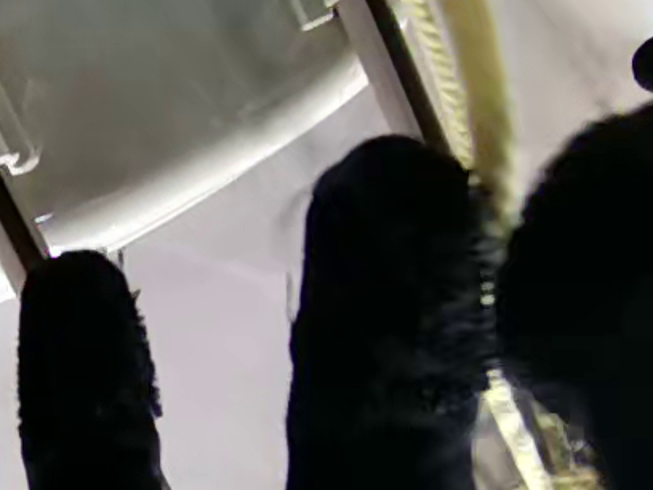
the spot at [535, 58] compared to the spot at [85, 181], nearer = The spot at [85, 181]
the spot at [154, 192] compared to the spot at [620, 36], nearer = The spot at [154, 192]
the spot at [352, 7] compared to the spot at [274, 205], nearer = The spot at [352, 7]
